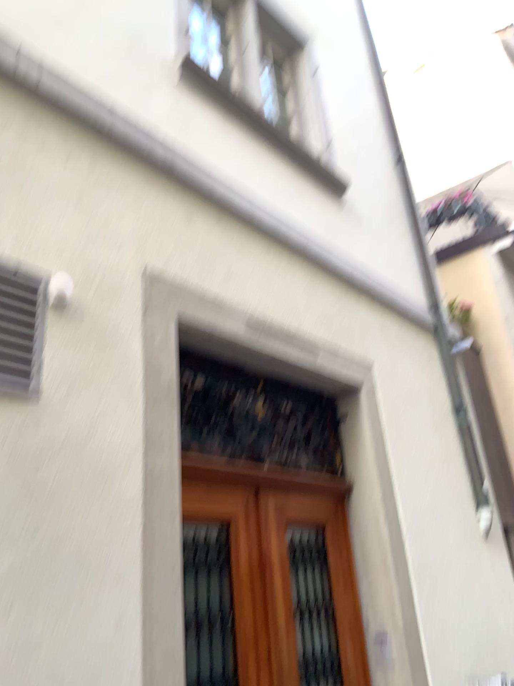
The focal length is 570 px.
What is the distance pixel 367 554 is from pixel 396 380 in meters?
1.39

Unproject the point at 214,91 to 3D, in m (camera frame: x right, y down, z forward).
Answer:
(-0.28, -1.61, 3.69)

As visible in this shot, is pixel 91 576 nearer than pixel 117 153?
Yes

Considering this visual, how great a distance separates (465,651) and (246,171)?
344 centimetres

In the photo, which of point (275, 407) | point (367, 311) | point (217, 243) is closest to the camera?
point (217, 243)

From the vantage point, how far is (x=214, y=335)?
2.94 meters

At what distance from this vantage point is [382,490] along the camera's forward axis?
3.59 meters

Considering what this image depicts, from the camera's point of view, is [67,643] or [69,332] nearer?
[67,643]

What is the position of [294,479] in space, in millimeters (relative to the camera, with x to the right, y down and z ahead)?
(209, 792, 3283)

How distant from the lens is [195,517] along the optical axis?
2791 mm

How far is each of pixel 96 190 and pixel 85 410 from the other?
1.04m

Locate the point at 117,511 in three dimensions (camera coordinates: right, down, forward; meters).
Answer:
(-0.52, 0.63, 2.11)

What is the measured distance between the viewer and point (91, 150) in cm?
265

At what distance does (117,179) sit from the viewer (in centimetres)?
272

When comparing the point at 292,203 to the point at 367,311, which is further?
the point at 367,311

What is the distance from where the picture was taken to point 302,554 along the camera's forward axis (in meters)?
3.30

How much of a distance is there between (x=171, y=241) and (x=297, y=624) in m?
2.14

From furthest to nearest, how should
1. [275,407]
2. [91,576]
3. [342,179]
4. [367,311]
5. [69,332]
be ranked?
[342,179]
[367,311]
[275,407]
[69,332]
[91,576]

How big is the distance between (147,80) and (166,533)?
2.42 m

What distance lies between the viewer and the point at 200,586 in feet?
8.96

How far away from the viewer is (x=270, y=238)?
360 centimetres

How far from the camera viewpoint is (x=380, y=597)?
3312mm

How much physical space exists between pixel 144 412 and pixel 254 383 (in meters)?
1.09
